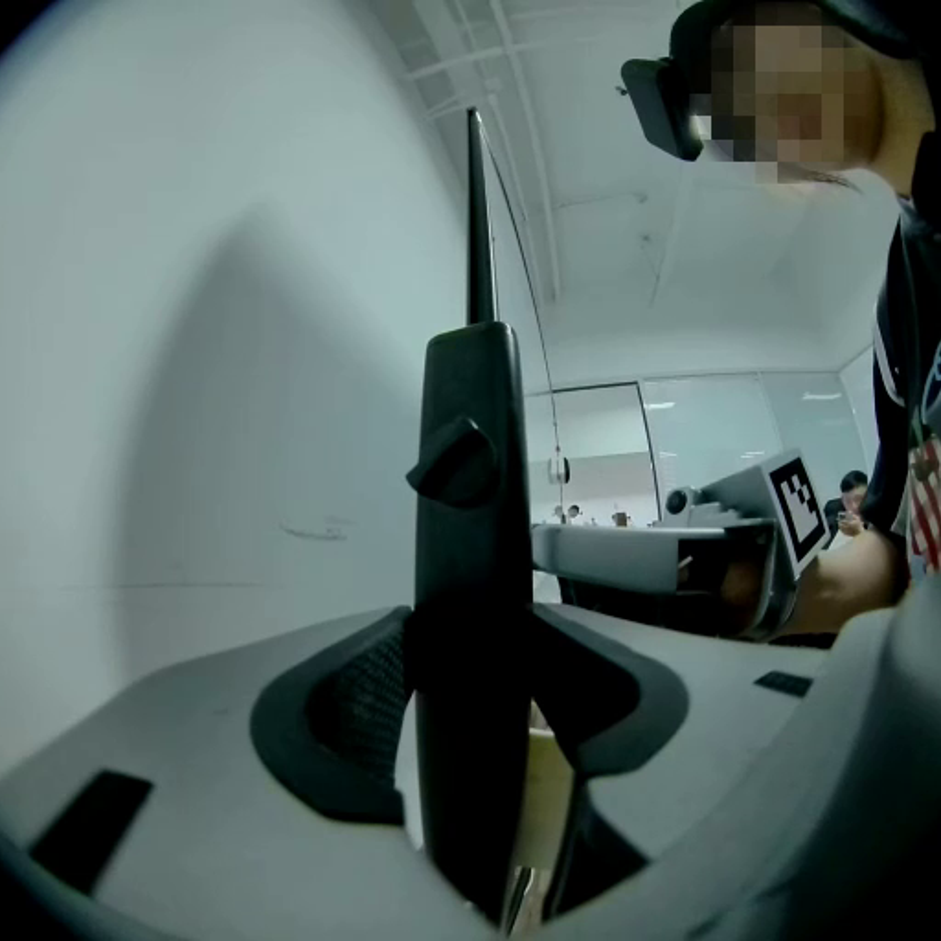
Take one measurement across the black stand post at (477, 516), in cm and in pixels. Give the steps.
Physical span ~ 4.1 cm
Endpoints: (418, 516), (528, 516)
Span in the image = 528 - 418 = 110 px
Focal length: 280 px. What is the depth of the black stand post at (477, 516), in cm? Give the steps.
Depth = focal length * physical span / span in the image = 280 * 4.1 / 110 = 10.4 cm
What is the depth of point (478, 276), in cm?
12.6
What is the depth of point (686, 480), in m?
2.016
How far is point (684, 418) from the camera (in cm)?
208.9
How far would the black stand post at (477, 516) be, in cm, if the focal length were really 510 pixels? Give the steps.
Depth = focal length * physical span / span in the image = 510 * 4.1 / 110 = 19.0 cm
